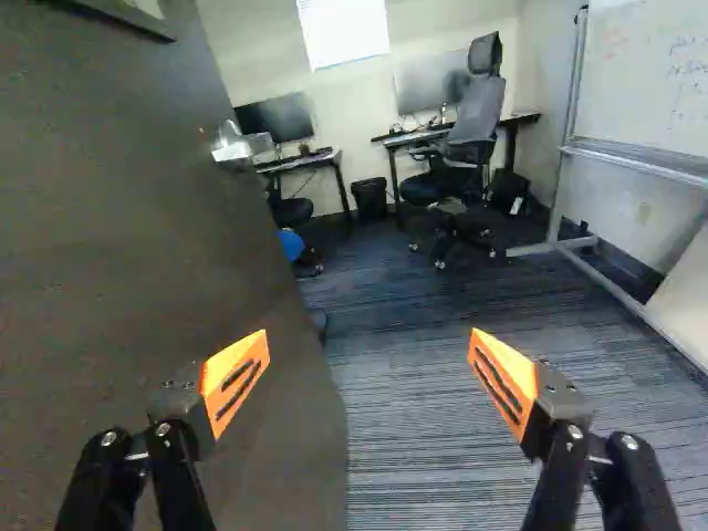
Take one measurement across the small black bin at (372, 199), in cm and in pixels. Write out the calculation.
Actual size ≈ 30.0 cm
Endpoints: (357, 202), (385, 197)
Size in pixels = sqrt((385 - 357)^2 + (202 - 197)^2) = 28 px
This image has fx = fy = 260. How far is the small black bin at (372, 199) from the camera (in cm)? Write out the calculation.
Distance from the camera = focal length * actual size / size in pixels = 260 * 30.0 / 28 = 278.6 cm
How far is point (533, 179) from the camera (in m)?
2.259
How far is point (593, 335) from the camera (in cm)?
112.9
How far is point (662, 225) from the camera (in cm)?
120.0
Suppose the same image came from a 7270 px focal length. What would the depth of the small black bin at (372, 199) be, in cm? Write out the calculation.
Distance from the camera = focal length * actual size / size in pixels = 7270 * 30.0 / 28 = 7789.3 cm
